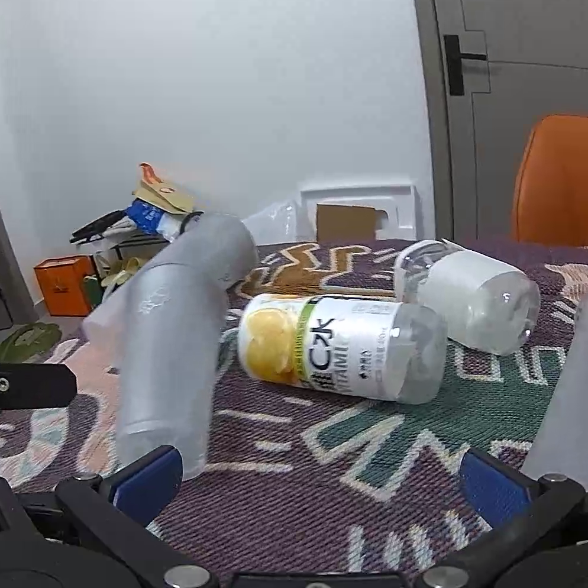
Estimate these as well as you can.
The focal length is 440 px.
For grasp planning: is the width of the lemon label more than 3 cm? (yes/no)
yes
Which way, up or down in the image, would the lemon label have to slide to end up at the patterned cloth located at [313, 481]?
down
